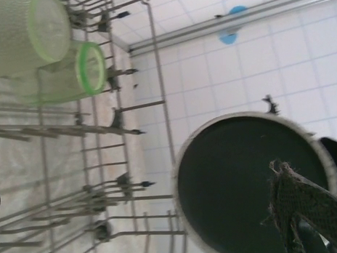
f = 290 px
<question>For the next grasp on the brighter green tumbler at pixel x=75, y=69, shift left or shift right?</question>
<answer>left</answer>
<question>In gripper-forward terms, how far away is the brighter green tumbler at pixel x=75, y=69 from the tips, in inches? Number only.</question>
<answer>8.3</answer>
